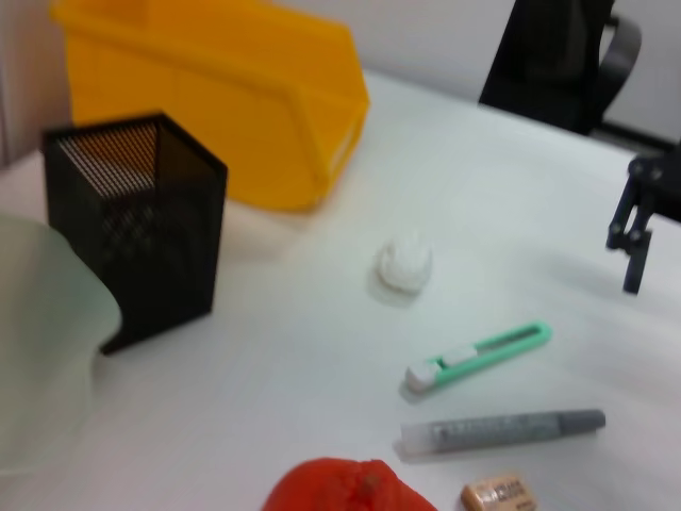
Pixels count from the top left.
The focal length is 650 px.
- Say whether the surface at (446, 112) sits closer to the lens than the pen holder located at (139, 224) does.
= no
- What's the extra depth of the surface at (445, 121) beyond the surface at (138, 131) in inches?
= 13.5
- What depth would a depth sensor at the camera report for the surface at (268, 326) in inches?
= 16.5
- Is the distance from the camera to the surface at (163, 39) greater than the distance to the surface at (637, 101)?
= no
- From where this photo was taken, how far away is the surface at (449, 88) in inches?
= 32.1
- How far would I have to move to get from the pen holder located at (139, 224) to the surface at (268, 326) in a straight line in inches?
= 4.8
